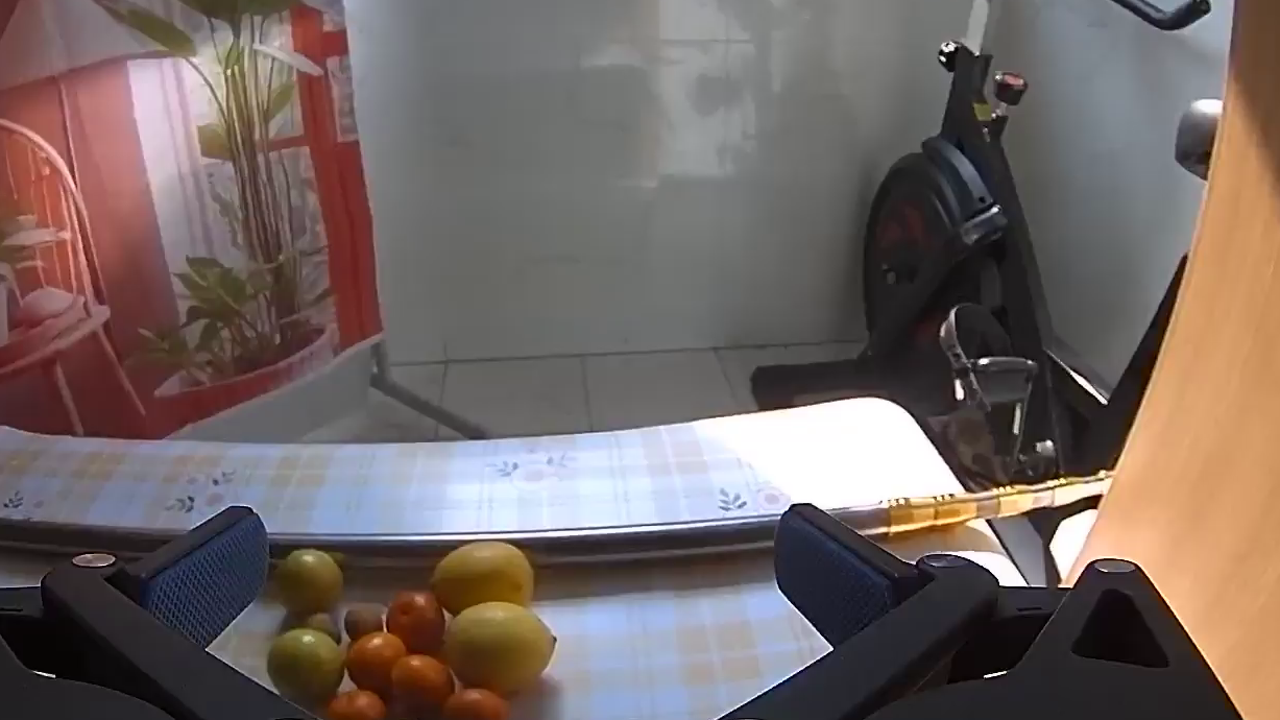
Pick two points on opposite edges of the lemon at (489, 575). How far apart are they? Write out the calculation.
Physical size ≈ 6.5 cm
Endpoints: (430, 582), (532, 570)
Size in pixels = √((532 − 430)² + (582 − 570)²) = 103 px
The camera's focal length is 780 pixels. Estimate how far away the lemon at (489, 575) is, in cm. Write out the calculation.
Distance = focal length × physical size ÷ size in pixels = 780 × 6.5 ÷ 103 = 49.2 cm
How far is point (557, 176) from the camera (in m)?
1.545
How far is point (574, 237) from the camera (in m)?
1.605
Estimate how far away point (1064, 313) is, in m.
1.154
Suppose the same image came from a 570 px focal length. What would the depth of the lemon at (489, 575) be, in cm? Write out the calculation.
Distance = focal length × physical size ÷ size in pixels = 570 × 6.5 ÷ 103 = 36.0 cm
